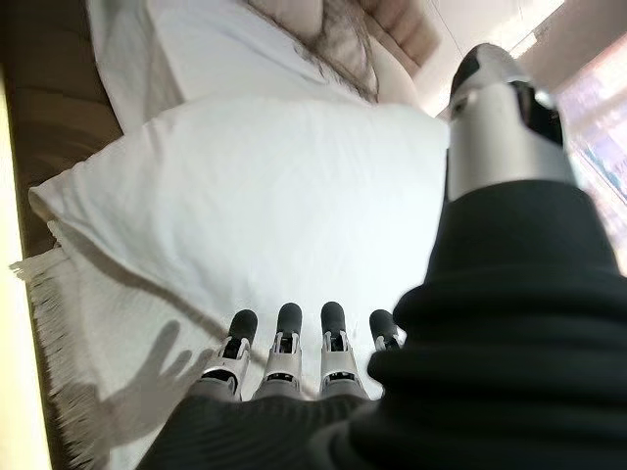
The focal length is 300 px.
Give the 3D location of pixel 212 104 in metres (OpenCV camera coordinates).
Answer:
(-0.131, -0.186, 0.412)

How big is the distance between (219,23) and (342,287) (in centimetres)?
70.6

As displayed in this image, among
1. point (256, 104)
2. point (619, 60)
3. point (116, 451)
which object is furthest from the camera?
point (619, 60)

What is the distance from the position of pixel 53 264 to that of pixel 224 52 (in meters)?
0.532

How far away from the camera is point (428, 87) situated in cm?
250.1

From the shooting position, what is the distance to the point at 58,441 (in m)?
0.315

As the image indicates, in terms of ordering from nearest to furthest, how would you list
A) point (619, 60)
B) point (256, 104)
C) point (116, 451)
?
point (116, 451) < point (256, 104) < point (619, 60)

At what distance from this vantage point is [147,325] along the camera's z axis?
0.319m

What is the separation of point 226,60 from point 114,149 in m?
0.394

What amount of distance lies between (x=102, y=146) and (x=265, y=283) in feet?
1.432

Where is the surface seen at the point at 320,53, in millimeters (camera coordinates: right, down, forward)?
(46, -690, 1113)

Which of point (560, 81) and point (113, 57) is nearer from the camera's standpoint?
point (113, 57)

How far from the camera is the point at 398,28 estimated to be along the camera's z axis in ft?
5.355

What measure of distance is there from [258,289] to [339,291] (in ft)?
0.308

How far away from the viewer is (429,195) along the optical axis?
0.606 meters

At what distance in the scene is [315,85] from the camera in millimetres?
931

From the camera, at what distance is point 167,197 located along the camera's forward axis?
12.97 inches

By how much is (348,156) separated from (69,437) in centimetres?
50.7

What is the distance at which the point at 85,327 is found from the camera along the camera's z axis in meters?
0.332

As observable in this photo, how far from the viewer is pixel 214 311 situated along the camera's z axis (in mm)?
306

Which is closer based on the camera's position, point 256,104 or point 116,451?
point 116,451

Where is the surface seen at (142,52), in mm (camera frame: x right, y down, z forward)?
(-309, -350, 561)
